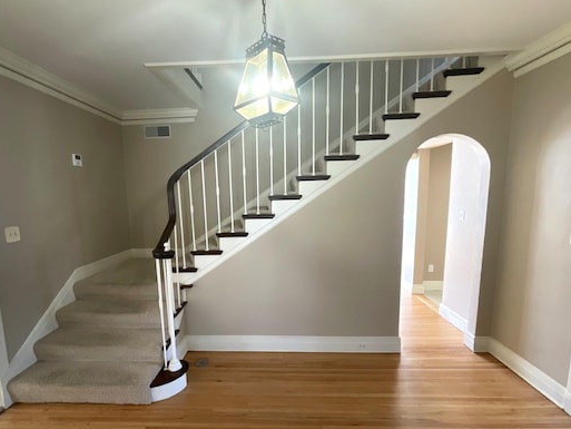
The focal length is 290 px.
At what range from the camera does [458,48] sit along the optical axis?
8.10 feet

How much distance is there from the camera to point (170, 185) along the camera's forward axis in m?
2.62

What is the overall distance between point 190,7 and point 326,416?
9.40 feet

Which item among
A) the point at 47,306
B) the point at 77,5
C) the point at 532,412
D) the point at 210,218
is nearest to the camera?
the point at 77,5

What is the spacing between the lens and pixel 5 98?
7.19ft

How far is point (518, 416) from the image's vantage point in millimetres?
2064

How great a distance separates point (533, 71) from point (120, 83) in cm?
366

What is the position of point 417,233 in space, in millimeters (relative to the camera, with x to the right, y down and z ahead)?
(2142, 330, 4781)

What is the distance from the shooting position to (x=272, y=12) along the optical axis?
1.88 m

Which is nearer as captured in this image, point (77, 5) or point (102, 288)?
point (77, 5)

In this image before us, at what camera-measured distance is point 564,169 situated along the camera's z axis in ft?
7.37

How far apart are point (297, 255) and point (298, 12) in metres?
1.95

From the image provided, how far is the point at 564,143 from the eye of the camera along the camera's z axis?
2264 millimetres

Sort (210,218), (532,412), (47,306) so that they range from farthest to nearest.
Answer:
(210,218) > (47,306) > (532,412)

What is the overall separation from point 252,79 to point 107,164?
2913mm

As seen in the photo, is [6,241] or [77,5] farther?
[6,241]

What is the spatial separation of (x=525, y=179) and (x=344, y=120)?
1992mm

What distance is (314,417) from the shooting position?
201 centimetres

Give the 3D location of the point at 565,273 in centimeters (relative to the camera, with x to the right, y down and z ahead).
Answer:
(204, 44, 218)

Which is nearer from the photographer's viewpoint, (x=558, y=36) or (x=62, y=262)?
(x=558, y=36)

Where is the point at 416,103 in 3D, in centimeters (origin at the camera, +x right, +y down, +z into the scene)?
(120, -101, 278)

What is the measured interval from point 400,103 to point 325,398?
293 cm

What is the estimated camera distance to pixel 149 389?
2100 millimetres
